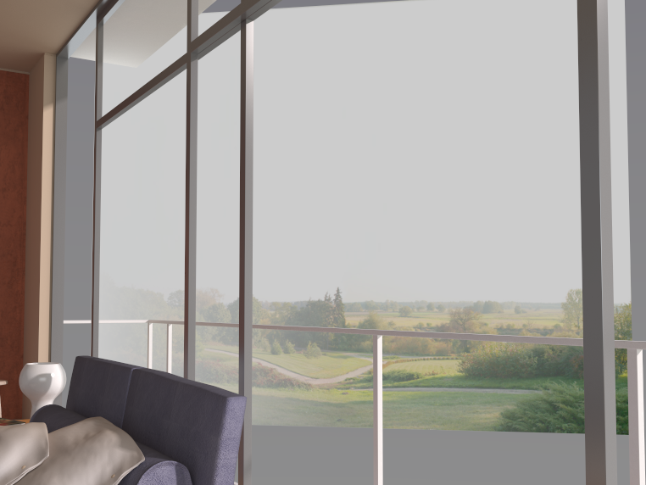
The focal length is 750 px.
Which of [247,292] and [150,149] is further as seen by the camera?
[150,149]

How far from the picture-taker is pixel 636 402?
2.35 meters

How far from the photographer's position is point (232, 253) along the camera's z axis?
900 inches

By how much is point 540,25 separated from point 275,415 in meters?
13.8

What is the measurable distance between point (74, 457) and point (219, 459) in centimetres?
49

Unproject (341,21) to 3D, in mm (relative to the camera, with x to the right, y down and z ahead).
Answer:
(544, -6686, 23060)

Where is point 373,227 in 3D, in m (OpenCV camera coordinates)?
(1.49, -0.44, 22.40)

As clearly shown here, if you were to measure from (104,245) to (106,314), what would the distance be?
7.15 feet

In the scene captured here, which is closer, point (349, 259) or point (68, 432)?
point (68, 432)

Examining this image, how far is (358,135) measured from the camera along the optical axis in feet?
74.4

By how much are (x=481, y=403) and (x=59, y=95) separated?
1803 centimetres

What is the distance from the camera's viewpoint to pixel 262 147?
2302 cm

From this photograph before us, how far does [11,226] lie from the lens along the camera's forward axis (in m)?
6.12

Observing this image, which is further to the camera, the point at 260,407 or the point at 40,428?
the point at 260,407

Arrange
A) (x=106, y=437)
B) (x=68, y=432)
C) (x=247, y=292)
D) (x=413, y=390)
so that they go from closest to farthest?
(x=106, y=437), (x=68, y=432), (x=247, y=292), (x=413, y=390)

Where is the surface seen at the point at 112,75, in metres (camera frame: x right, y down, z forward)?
(-6.69, -5.28, 23.82)

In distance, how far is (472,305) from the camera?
21847 mm

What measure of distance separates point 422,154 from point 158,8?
17902mm

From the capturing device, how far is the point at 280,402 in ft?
73.1

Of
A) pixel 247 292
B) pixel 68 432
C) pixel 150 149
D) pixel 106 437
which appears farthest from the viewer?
pixel 150 149

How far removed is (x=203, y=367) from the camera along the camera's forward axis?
74.3ft

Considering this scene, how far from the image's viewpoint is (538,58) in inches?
875

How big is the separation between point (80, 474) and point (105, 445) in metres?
0.12
